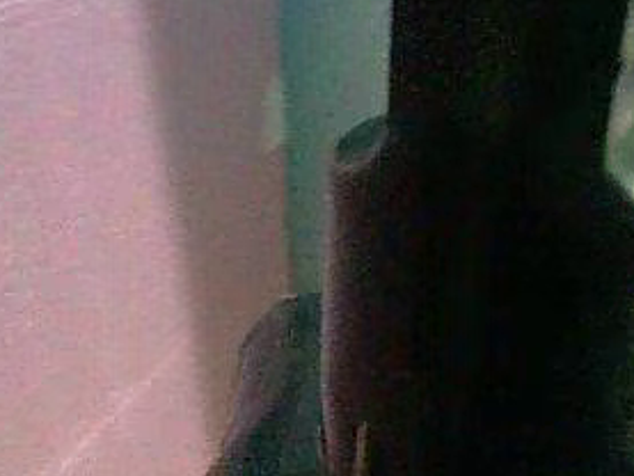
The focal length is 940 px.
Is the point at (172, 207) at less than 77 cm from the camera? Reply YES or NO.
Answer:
YES
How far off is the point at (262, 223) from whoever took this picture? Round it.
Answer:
45 cm
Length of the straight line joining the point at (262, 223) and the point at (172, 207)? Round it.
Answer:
9 cm
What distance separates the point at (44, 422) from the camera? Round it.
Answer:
31 cm
